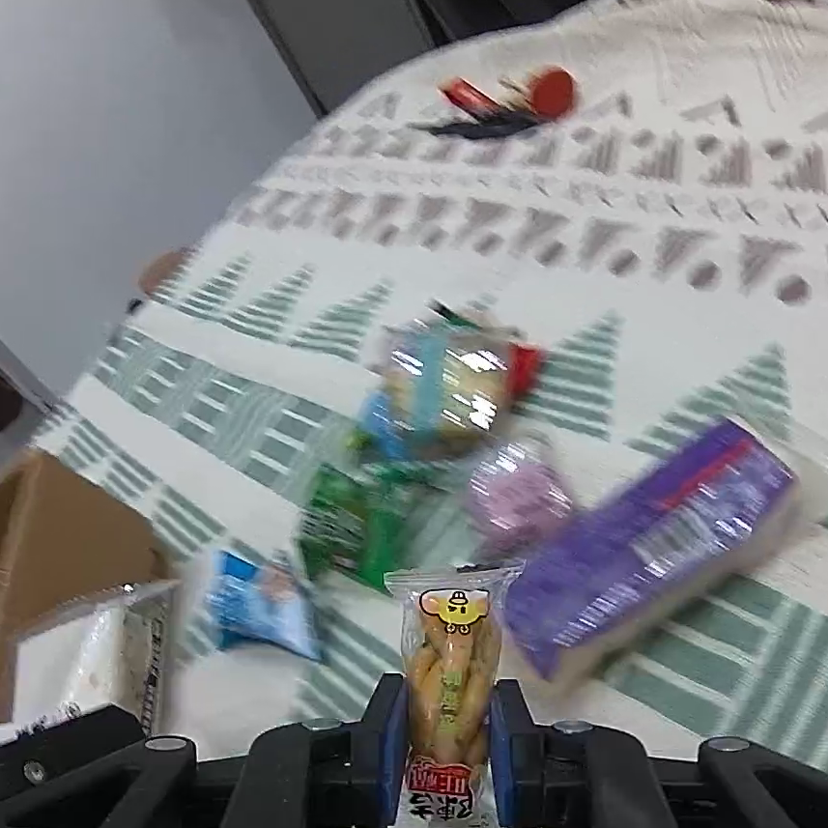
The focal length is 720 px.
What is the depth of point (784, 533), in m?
0.229
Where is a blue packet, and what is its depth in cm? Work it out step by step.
Position in the image: (256, 600)
Edges: (262, 641), (271, 562)
Span in the image = sqrt((271 - 262)^2 + (641 - 562)^2) = 80 px
True span ≈ 3.4 cm
Depth = focal length * true span / span in the image = 720 * 3.4 / 80 = 30.6 cm
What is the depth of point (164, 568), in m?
0.343
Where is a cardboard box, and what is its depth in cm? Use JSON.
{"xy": [36, 539], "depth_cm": 26.5}
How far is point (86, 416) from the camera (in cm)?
51.1
